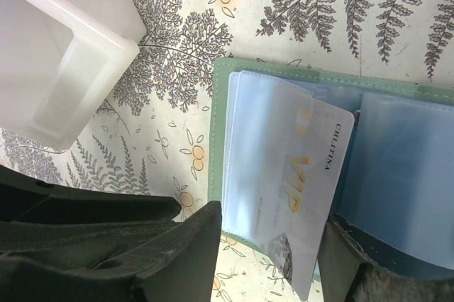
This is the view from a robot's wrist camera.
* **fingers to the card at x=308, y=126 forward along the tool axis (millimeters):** 9
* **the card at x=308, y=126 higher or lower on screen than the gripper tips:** higher
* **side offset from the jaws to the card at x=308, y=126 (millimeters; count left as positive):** -16
